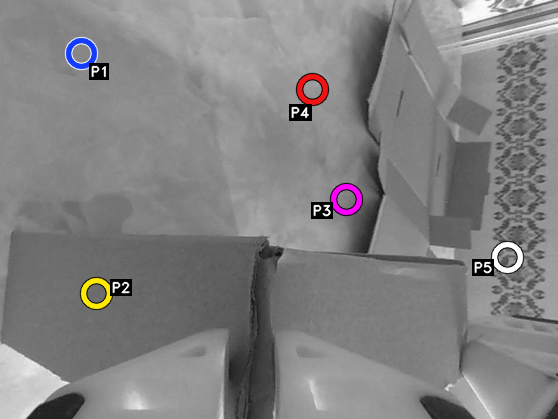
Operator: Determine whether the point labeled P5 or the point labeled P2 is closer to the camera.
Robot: point labeled P2
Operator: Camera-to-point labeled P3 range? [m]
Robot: 0.420
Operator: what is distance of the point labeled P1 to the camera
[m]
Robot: 0.210
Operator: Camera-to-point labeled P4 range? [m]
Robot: 0.374
